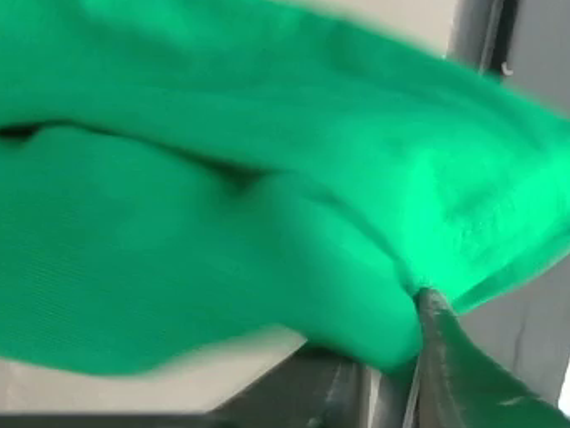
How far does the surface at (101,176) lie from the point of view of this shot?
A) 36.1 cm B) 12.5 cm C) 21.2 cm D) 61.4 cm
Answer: C
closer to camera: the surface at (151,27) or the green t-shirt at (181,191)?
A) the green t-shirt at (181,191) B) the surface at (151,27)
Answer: A
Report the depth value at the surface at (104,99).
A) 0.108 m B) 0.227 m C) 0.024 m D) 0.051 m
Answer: B
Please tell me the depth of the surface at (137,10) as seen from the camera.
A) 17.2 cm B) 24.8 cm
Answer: B
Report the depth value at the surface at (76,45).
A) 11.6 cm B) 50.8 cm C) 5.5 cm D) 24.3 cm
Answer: D
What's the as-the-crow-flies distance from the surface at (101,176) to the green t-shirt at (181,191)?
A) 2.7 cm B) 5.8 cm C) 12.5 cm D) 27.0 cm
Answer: A
